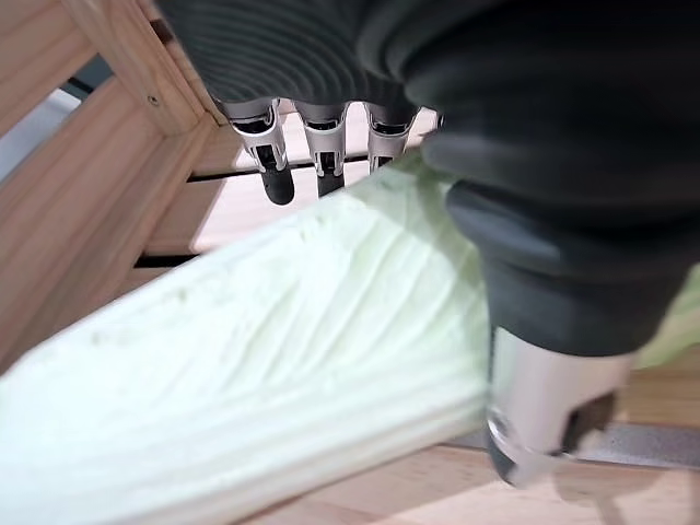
which one is more distant the spot at pixel (385, 392) or the spot at pixel (604, 362) The spot at pixel (385, 392)
Can you tell if the spot at pixel (511, 350) is more than 4 centimetres away from the camera? Return a boolean. True
what is distance of the spot at pixel (501, 455) to the camera Approximately 8.5 centimetres
how far between the spot at pixel (385, 392) and the spot at pixel (511, 350) Approximately 3.7 centimetres
Tell me the distance between the spot at pixel (179, 18) and the spot at pixel (501, 455). Approximately 11.8 centimetres
